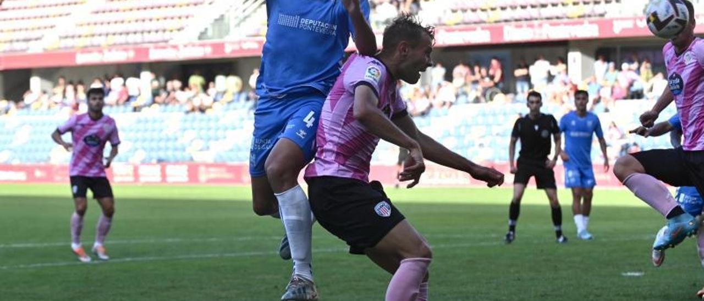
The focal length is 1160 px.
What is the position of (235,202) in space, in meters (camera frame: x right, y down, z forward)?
(-2.65, 1.18, 26.23)

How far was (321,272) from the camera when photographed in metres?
12.2

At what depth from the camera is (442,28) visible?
33.5 m

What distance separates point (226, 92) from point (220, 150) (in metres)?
3.29

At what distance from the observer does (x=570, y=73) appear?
33.2 metres

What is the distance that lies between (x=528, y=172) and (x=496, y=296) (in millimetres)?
6915

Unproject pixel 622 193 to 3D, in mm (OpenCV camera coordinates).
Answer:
(6444, 1029, 27562)

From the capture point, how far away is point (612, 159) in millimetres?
29625

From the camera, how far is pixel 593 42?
32.8m

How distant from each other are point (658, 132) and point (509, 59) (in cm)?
2717

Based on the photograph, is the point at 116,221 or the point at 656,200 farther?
the point at 116,221

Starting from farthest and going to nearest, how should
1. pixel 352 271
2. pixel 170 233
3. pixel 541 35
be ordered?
pixel 541 35 → pixel 170 233 → pixel 352 271

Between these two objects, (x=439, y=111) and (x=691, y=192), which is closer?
(x=691, y=192)

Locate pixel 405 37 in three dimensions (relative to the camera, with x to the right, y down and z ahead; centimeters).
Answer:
(30, -63, 648)

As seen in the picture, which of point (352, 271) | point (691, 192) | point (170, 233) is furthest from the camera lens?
point (170, 233)

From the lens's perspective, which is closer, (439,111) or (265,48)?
(265,48)

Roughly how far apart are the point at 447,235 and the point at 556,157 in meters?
1.94

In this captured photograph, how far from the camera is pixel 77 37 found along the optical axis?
42.3 meters

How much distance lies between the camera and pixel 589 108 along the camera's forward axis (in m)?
30.5

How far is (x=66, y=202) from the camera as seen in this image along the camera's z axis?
26969 millimetres

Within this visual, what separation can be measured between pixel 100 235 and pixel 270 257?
2.27 m

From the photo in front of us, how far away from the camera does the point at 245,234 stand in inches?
693

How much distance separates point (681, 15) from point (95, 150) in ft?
29.2
